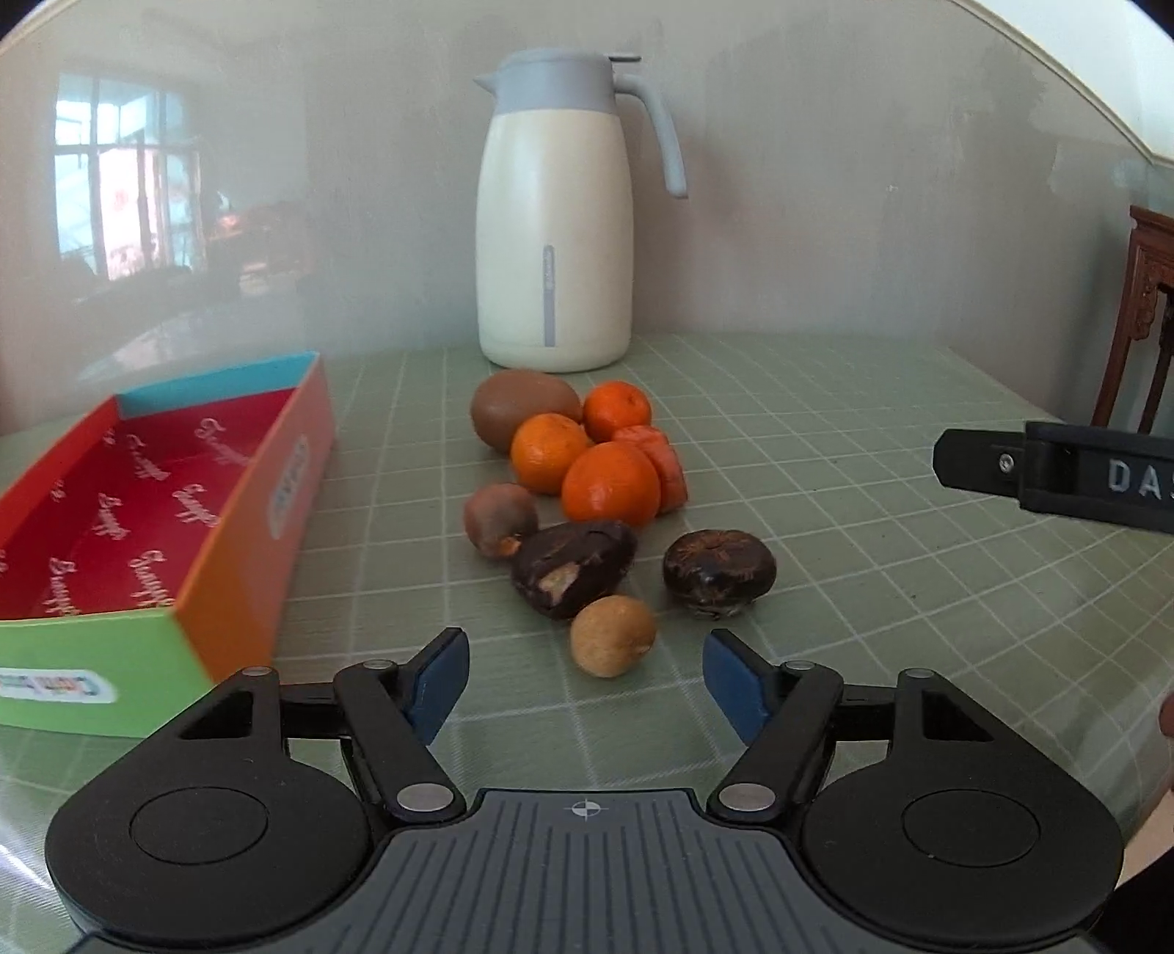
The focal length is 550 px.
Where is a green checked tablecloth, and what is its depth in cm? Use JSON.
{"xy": [844, 470], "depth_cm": 29.5}
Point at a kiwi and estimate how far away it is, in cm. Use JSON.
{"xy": [523, 406], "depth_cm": 27.6}
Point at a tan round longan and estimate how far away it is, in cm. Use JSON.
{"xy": [613, 635], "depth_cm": 16.0}
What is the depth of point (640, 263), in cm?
50.8
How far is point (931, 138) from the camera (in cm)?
46.8
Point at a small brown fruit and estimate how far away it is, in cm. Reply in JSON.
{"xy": [500, 518], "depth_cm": 21.0}
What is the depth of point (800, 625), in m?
0.191
